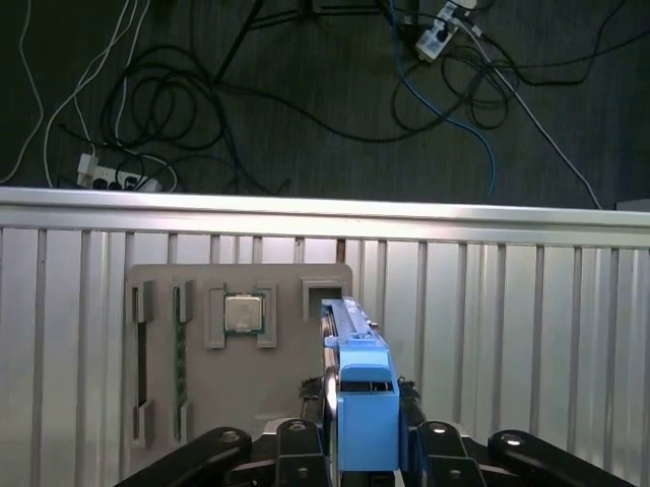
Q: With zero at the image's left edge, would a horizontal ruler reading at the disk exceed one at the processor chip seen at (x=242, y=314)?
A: yes
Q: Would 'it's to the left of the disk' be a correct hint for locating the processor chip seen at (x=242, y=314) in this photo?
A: yes
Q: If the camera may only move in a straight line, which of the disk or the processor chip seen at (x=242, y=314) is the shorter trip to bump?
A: the disk
